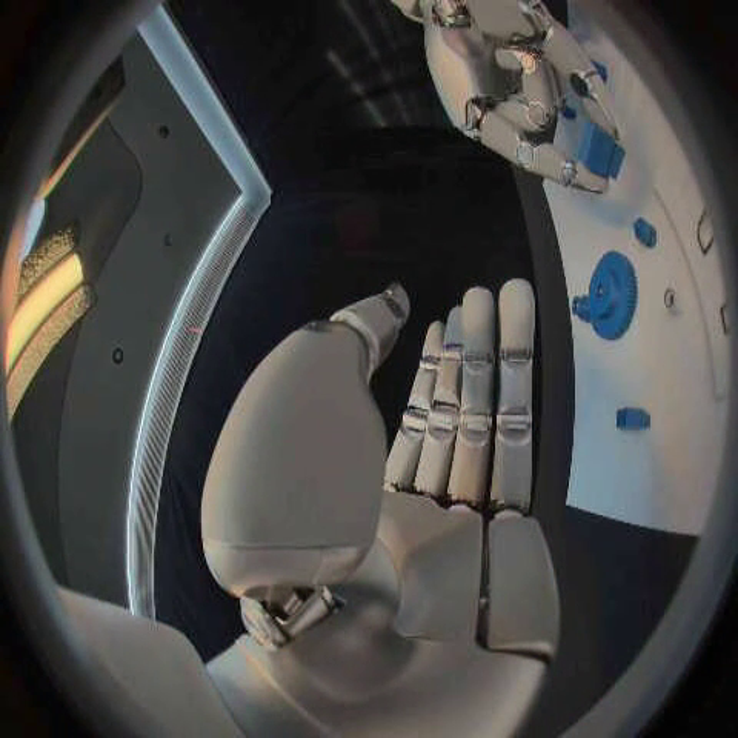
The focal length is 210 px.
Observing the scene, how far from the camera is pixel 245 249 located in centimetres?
133.4

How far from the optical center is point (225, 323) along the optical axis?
1.113m

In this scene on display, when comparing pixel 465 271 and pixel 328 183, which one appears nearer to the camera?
pixel 465 271

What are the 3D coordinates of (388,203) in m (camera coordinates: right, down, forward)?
(0.083, -0.674, 0.946)

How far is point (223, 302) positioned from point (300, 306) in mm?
745

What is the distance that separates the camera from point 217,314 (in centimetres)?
118.2

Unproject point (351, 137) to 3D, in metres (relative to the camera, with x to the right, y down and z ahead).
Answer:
(-0.138, -1.245, 1.084)

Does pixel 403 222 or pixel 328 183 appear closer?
pixel 403 222

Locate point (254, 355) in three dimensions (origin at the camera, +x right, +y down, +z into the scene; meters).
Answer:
(-0.584, -0.050, 0.947)

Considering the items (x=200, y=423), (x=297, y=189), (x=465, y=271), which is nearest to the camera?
(x=465, y=271)

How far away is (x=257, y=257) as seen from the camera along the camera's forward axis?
1218 millimetres

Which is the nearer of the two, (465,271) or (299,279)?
(465,271)

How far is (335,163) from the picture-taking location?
125.0cm

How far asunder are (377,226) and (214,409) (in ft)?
3.746

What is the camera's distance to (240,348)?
0.998 meters

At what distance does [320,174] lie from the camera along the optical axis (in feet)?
4.251

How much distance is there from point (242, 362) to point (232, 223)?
0.993 meters

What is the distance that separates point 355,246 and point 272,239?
2.315 feet

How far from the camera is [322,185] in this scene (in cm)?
123.1

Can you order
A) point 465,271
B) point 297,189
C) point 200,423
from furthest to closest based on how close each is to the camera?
point 297,189, point 200,423, point 465,271

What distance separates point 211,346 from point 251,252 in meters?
0.603

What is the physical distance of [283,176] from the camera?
1.397 m

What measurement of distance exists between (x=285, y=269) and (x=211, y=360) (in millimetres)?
642
